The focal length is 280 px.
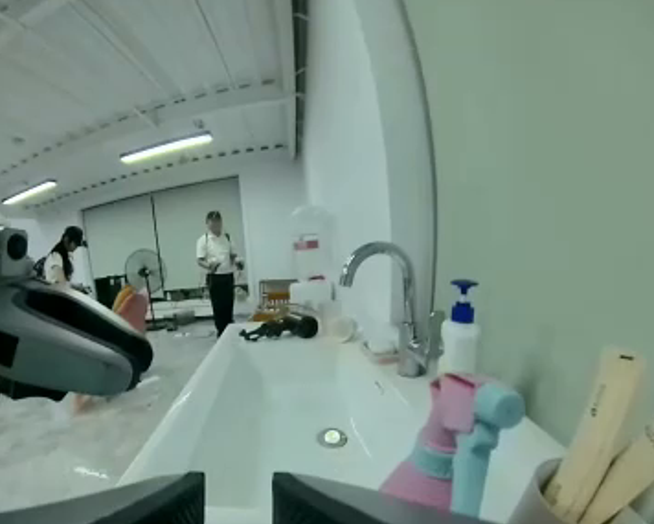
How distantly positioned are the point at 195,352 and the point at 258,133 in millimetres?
3225

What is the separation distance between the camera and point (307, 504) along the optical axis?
0.226 ft

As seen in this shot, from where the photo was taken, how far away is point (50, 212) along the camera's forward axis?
142.34 inches

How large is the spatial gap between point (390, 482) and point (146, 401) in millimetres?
2321

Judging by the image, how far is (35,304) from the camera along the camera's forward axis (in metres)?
0.113

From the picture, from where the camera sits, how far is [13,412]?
109.5 centimetres

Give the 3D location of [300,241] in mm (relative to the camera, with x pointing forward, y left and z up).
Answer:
(1967, 179, 142)

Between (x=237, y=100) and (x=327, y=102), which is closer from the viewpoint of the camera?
(x=327, y=102)

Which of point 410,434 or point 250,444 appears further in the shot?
point 250,444

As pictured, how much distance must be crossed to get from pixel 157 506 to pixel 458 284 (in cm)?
42.0

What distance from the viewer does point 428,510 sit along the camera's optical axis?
2.52 inches

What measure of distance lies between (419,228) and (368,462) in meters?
0.616

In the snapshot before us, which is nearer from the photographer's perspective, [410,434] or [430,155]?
[410,434]

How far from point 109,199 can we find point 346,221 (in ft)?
15.145

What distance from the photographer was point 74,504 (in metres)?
0.032

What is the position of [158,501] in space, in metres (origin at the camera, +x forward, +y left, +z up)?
(0.050, 0.044, -0.068)

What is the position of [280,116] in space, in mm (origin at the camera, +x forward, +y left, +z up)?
(3659, 522, 1950)

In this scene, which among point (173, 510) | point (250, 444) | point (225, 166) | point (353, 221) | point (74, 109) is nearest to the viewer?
point (173, 510)

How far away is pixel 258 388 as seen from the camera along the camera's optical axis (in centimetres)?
71.1

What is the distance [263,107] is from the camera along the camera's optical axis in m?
3.329

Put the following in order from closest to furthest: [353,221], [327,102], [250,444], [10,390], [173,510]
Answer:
[173,510], [10,390], [250,444], [353,221], [327,102]

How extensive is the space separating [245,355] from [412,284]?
0.538 meters

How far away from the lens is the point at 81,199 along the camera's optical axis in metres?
3.796
